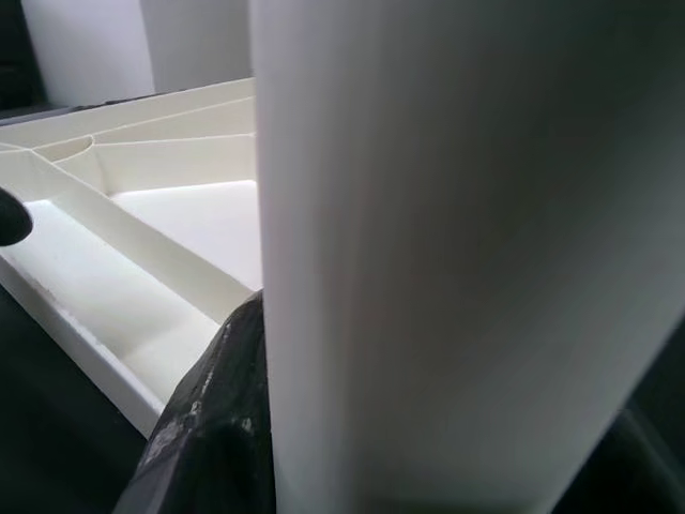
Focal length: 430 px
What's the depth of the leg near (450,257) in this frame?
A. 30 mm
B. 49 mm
B

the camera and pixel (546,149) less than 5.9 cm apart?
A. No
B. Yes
B

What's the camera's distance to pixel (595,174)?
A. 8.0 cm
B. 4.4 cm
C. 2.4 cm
B

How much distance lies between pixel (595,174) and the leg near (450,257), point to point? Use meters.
0.017 m

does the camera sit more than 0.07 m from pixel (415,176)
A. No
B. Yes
A

